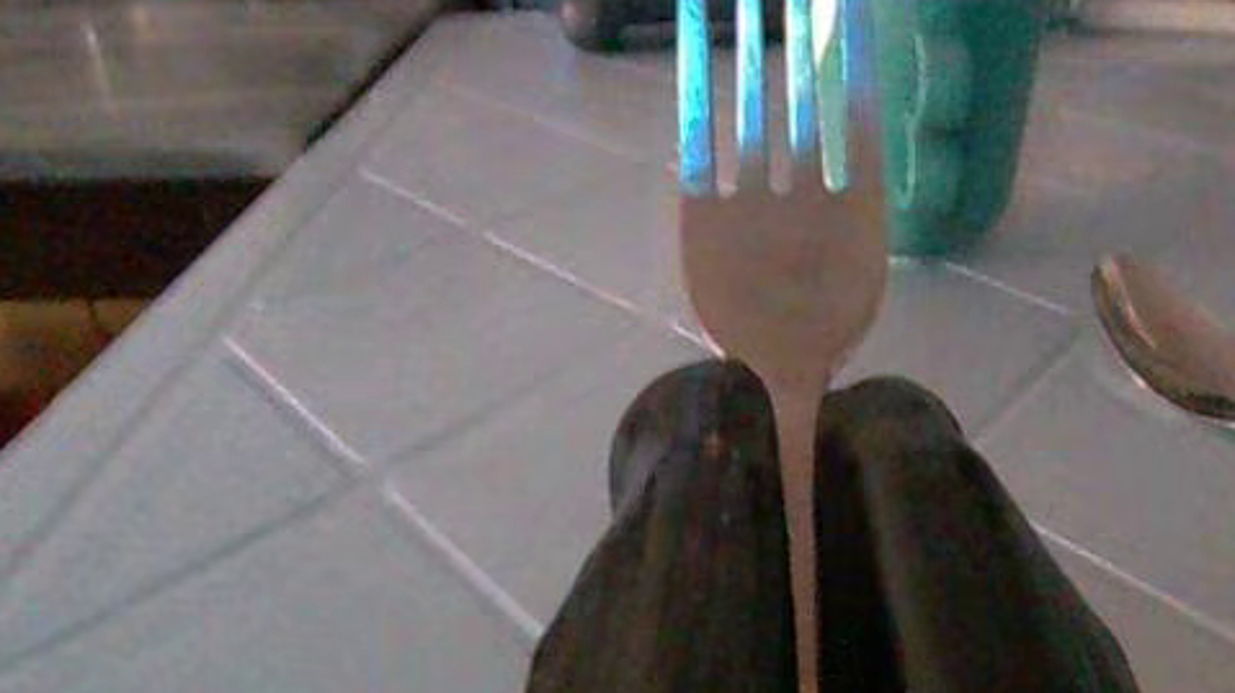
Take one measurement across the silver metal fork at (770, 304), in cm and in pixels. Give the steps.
Actual span ≈ 1.9 cm
Edge pixels: (695, 309), (880, 299)
Span in the image = sqrt((880 - 695)^2 + (309 - 299)^2) = 185 px
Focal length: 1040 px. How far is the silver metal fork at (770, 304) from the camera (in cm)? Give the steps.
Depth = focal length * actual span / span in the image = 1040 * 1.9 / 185 = 10.7 cm
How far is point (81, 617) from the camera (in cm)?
21.5
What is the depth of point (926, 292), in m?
0.359
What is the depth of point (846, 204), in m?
0.113
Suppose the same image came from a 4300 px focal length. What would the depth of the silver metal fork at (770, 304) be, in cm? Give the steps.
Depth = focal length * actual span / span in the image = 4300 * 1.9 / 185 = 44.2 cm
